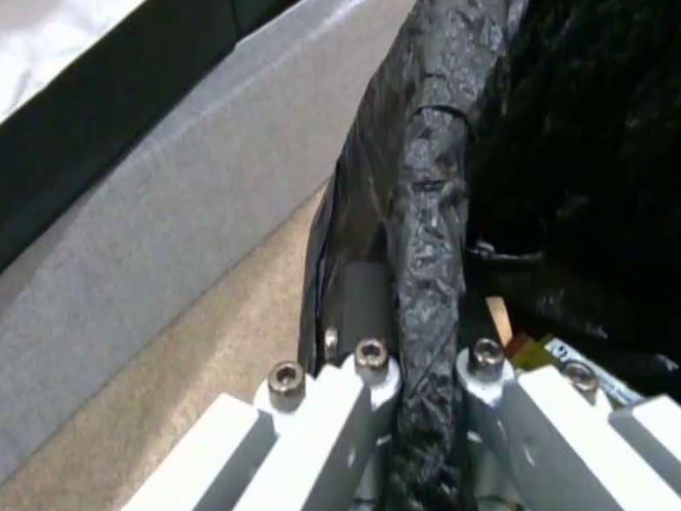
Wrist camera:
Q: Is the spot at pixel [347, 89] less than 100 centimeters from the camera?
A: yes
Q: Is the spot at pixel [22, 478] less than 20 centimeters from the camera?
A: no
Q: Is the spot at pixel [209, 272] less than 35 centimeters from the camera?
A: no
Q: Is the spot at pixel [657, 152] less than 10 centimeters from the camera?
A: no
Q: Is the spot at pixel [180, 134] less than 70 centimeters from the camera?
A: yes
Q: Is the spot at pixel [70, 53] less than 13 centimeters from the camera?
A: no
